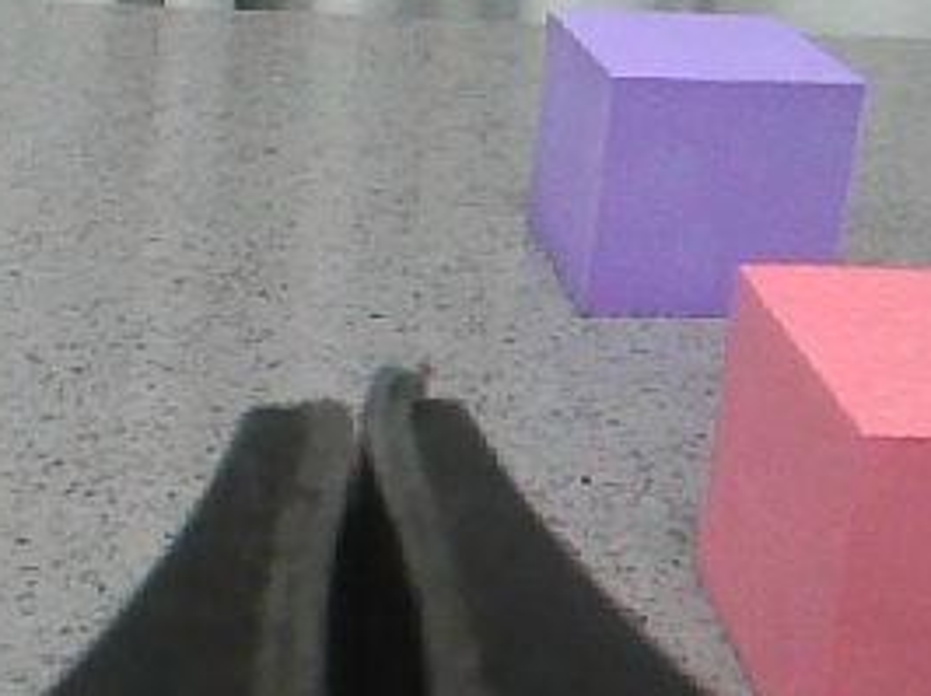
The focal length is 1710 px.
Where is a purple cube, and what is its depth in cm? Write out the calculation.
Pixel: (701, 134)
Opposite edges: (538, 159), (852, 171)
Span in the image = √((852 - 538)² + (171 - 159)²) = 314 px
Actual span ≈ 7.8 cm
Depth = focal length × actual span / span in the image = 1710 × 7.8 / 314 = 42.5 cm
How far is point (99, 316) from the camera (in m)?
0.384
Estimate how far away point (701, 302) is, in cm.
40.5
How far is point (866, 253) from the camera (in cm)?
45.0
